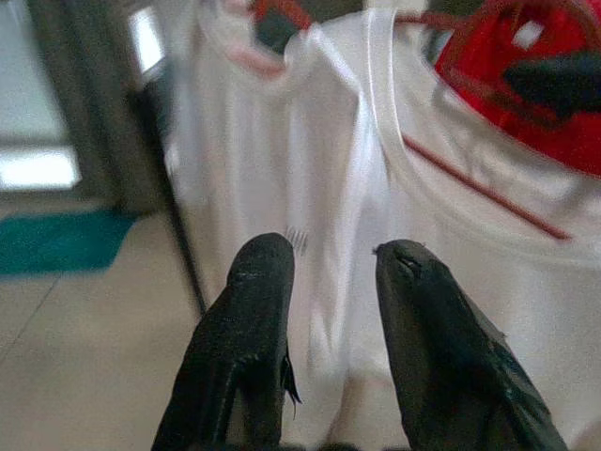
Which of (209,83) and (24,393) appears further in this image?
(24,393)

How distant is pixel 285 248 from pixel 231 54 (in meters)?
0.35

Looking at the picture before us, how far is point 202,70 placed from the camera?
1.411 ft

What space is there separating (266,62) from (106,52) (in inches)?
31.71

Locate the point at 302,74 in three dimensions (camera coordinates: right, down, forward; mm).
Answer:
(-2, -121, 303)

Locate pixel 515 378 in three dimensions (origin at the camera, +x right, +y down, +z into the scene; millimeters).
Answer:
(34, 24, 61)

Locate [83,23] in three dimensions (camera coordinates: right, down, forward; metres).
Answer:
(-0.533, -0.491, 0.910)

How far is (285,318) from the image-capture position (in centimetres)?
7.2

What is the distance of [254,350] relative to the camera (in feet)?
0.20

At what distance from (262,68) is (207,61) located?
0.305 ft

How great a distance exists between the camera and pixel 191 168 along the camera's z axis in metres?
0.53

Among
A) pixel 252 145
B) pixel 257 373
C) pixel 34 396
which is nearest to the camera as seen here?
pixel 257 373

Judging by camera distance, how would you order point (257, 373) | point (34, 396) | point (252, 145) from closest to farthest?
point (257, 373)
point (252, 145)
point (34, 396)

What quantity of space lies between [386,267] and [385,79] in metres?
0.20

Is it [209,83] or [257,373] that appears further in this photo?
[209,83]

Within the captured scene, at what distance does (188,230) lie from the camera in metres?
0.50

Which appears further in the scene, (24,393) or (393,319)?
(24,393)

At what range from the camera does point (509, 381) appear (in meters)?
0.06

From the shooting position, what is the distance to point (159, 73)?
364 millimetres

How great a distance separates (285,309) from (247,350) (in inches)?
0.52

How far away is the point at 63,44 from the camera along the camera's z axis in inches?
36.59

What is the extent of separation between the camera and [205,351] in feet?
0.21

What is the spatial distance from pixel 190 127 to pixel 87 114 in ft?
2.31
